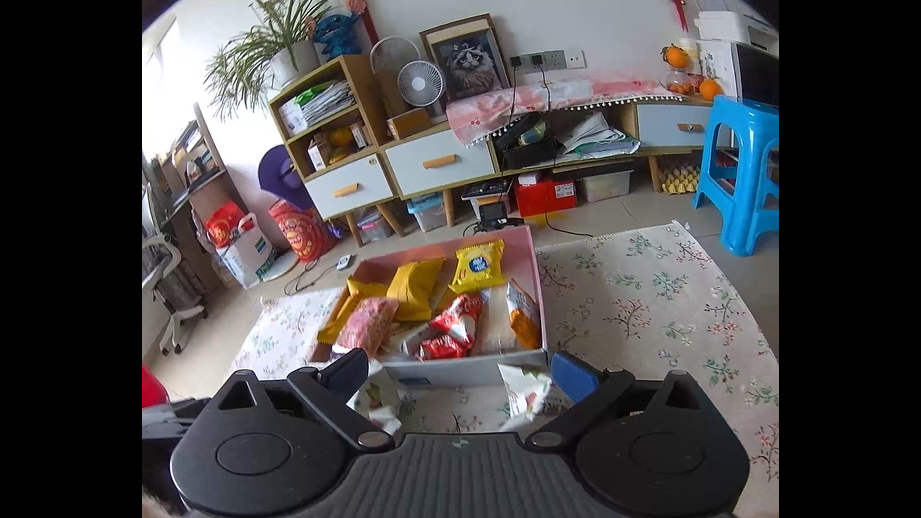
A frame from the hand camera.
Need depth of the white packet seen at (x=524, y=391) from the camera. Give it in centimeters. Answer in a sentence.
From the lens, the white packet seen at (x=524, y=391) is about 21.6 centimetres away.
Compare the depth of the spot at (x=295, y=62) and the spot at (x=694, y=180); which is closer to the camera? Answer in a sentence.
The nearer to the camera, of the spot at (x=295, y=62) and the spot at (x=694, y=180), is the spot at (x=295, y=62).
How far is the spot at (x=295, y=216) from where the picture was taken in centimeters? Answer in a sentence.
The depth of the spot at (x=295, y=216) is 124.7 centimetres.
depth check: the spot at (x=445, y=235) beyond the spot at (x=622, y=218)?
Yep
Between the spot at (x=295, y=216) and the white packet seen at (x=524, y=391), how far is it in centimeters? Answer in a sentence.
A string stretched from the white packet seen at (x=524, y=391) to the spot at (x=295, y=216) would measure 139.6 centimetres.
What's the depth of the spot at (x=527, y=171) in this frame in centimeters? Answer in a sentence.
The depth at the spot at (x=527, y=171) is 102.3 centimetres.
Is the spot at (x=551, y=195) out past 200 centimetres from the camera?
Nope
